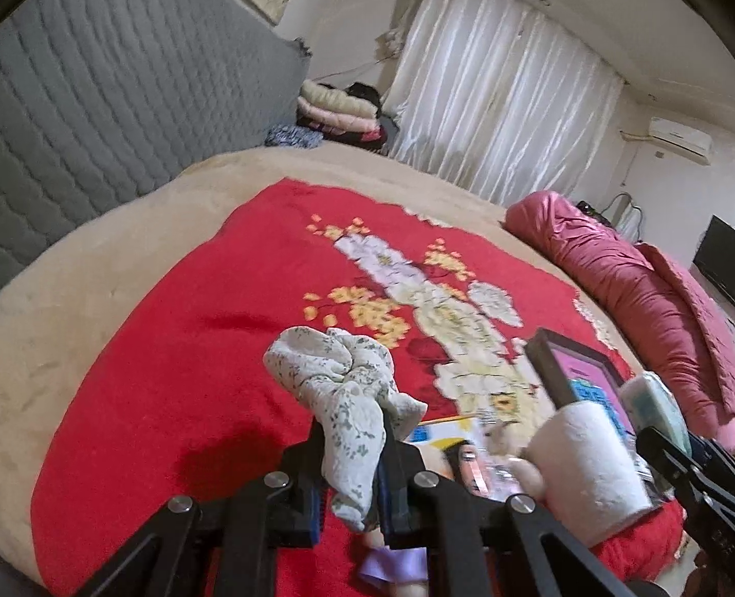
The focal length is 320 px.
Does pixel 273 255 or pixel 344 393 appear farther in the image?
pixel 273 255

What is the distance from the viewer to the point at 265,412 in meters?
0.196

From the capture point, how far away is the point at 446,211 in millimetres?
978

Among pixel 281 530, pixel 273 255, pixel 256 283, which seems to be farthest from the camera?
pixel 273 255

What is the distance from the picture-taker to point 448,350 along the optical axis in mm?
342

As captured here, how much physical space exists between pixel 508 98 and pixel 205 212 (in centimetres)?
293.6

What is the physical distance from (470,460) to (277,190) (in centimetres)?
55.8

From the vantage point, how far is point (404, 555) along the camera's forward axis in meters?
0.126

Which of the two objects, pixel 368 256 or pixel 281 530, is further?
pixel 368 256

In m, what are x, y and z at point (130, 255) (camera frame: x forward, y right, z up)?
(0.294, -0.276, 0.060)

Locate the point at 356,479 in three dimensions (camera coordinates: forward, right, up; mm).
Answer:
(69, -2, -45)

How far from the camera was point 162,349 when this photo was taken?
0.659ft

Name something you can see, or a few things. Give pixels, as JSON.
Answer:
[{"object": "air conditioner", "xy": [680, 134]}, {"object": "flat television", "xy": [731, 276]}]

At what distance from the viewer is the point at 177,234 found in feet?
1.191

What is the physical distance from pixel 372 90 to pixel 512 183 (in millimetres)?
1561

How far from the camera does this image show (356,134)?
1.710 metres

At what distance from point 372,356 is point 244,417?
0.414 feet

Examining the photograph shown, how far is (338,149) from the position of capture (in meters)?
1.427
